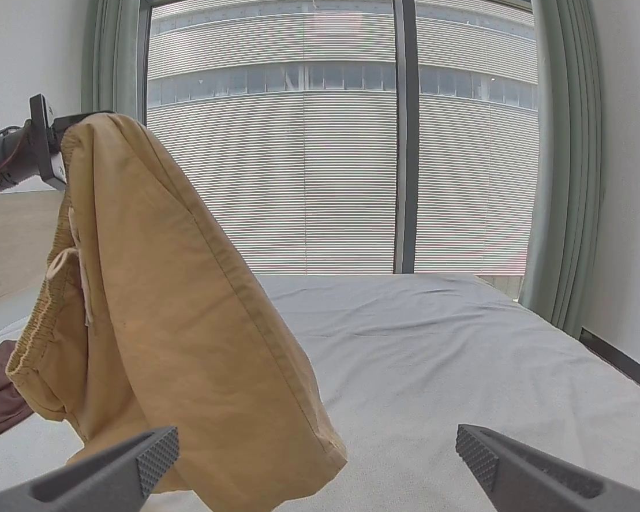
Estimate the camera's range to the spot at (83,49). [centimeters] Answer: 121.1cm
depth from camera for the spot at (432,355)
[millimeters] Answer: 695mm
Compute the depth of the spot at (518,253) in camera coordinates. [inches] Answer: 58.2in
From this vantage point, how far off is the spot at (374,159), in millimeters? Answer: 1545mm
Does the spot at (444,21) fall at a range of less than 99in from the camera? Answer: yes
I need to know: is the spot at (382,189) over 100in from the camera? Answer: no
